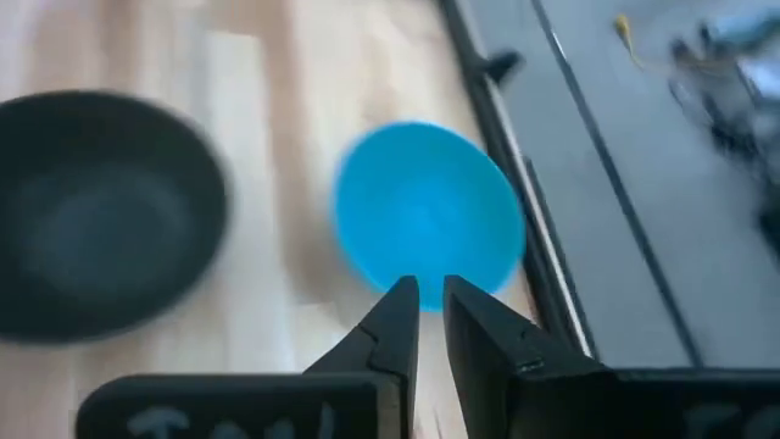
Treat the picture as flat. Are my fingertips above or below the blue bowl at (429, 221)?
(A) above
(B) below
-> (B)
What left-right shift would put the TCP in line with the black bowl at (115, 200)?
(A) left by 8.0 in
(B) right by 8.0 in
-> (A)
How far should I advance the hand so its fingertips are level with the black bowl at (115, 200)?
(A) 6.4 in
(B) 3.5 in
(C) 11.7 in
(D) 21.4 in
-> (A)
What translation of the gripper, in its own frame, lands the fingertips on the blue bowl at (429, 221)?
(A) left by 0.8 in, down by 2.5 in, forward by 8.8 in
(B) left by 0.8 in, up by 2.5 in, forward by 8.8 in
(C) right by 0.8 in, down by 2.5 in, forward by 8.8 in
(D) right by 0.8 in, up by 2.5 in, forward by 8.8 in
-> (C)
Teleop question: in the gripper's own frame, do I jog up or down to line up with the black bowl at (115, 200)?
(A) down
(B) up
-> (A)
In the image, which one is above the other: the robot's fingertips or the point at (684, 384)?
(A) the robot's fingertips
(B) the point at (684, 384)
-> (A)
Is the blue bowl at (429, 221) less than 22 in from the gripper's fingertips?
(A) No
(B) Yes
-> (B)
